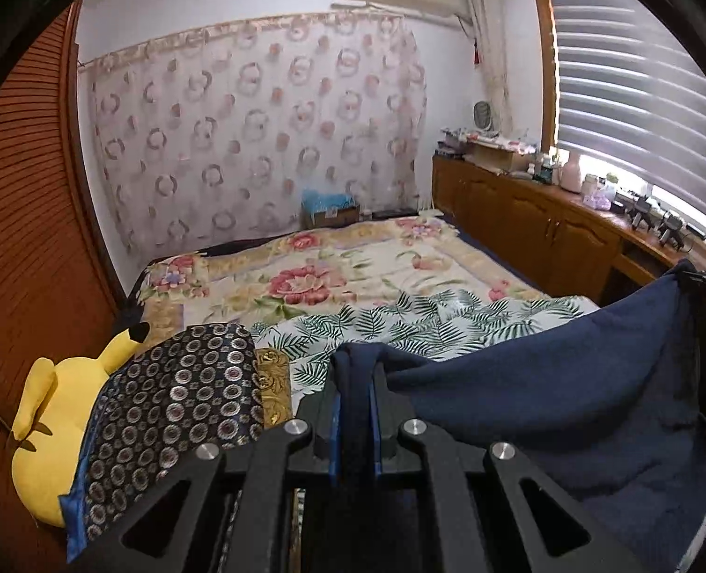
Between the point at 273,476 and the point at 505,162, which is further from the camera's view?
the point at 505,162

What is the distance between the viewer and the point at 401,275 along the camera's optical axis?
1.00 meters

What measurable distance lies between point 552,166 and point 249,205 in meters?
1.95

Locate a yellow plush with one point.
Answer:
(55, 421)

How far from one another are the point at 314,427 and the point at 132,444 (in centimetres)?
18.5

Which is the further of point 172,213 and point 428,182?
point 428,182

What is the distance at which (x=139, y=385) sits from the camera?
0.20 metres

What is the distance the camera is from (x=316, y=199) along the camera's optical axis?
1.83 meters

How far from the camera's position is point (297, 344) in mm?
622

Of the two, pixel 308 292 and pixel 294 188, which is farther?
pixel 294 188

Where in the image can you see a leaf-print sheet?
[420,323]

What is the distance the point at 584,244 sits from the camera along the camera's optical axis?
103.6cm

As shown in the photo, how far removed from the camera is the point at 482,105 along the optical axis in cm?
178.0

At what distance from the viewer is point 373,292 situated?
91.6cm

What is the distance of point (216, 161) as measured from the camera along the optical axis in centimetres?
152.0

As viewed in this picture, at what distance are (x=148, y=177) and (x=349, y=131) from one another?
1.34 m

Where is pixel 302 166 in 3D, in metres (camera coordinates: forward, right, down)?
(1.750, -0.331, -0.786)

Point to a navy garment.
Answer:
[546, 384]

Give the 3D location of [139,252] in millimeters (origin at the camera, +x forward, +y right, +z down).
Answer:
(1574, -1465, -247)

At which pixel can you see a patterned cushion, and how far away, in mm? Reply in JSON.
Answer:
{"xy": [172, 407], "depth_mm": 176}

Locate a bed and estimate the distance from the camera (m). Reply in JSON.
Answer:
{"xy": [340, 286], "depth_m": 0.953}

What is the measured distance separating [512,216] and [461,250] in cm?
62.2
